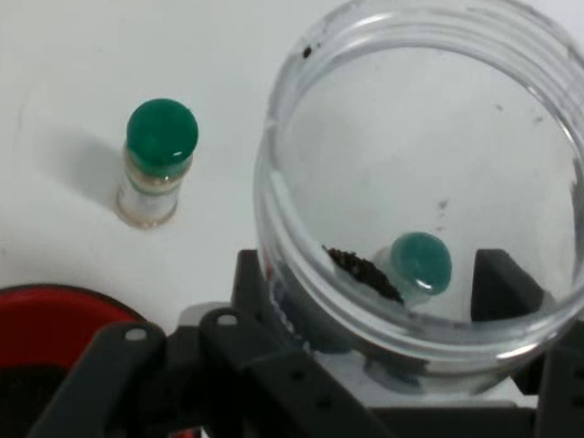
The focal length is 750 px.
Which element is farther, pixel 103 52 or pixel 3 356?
pixel 103 52

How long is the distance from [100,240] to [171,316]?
0.210 ft

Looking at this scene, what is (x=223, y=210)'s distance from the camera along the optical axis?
0.485 meters

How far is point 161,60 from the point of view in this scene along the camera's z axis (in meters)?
0.513

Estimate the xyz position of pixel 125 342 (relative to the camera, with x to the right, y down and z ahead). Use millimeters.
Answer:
(-30, 22, 135)

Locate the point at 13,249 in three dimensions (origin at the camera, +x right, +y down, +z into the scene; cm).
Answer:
(-16.5, 1.8, 44.2)

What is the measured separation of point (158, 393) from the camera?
0.134 metres

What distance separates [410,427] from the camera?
0.115 metres

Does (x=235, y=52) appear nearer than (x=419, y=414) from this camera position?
No

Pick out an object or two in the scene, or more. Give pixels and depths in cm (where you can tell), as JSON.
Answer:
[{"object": "jar", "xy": [450, 169]}, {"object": "red bowl", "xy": [1, 400], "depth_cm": 39.7}]

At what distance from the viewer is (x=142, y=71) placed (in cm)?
50.6

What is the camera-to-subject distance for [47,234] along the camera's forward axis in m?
0.450

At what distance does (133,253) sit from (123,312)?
0.082 m

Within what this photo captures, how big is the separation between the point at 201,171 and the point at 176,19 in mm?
118

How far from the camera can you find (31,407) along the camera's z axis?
40.1cm

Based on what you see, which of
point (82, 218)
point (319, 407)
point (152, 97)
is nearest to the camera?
point (319, 407)

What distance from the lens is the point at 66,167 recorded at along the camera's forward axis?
468 mm

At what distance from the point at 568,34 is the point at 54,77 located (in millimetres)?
403
